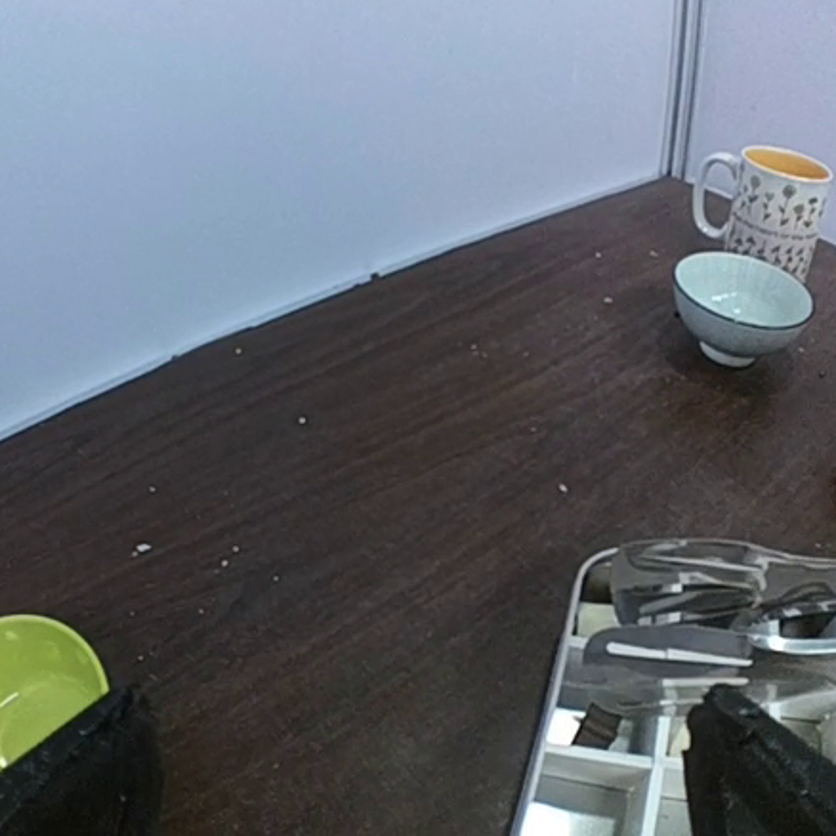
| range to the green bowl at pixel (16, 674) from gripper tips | 27.1 cm. |
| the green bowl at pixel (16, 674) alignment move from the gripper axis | Left: 20.1 cm and down: 14.4 cm. |
